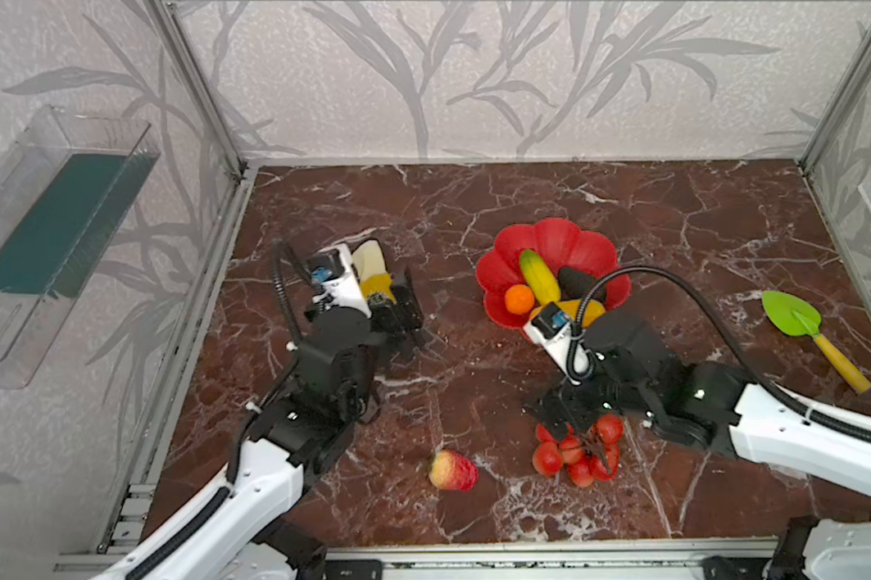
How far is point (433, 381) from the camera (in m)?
0.944
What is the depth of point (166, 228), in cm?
103.7
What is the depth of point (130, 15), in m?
0.934
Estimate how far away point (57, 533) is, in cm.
78.8
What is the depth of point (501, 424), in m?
0.897
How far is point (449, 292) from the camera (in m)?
1.041
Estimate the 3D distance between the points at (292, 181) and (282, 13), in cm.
33.9
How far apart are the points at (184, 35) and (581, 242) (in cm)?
76.8
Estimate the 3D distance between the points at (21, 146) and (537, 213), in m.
0.788
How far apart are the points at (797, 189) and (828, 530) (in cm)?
73.0
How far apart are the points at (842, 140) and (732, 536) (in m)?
0.780
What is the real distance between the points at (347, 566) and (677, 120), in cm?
95.7
